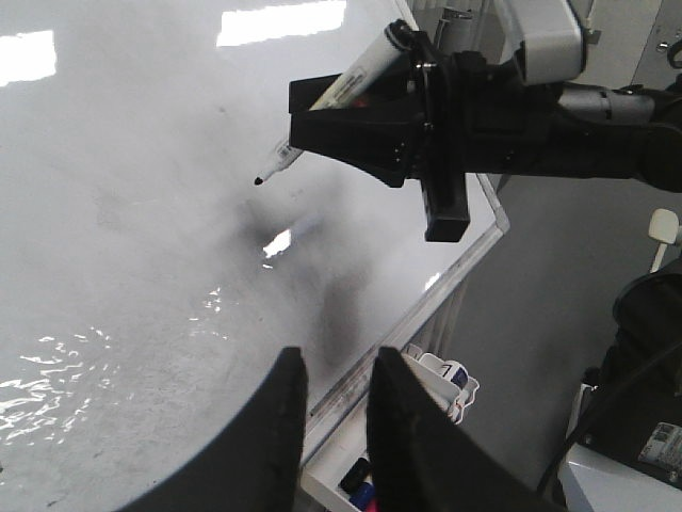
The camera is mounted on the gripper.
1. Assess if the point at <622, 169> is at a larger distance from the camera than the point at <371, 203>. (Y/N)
N
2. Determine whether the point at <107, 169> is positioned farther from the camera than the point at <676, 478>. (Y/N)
N
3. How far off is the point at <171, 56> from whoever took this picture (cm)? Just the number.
34.3
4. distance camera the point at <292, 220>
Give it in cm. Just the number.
38.4
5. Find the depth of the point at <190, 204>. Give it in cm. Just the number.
32.4
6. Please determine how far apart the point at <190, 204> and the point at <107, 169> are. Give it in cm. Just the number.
5.2
